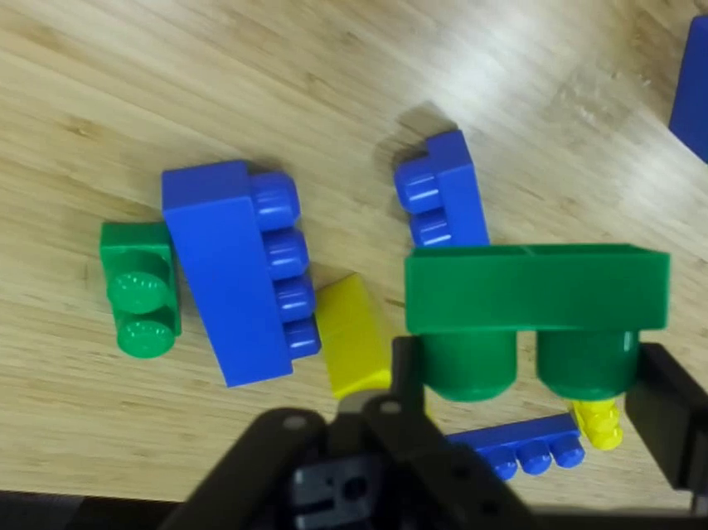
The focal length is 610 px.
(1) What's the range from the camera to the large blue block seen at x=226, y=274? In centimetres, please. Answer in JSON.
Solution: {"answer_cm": 28.8}
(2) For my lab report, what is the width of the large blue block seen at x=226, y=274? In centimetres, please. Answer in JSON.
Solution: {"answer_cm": 5.7}
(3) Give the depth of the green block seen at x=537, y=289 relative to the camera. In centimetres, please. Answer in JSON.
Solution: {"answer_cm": 13.5}
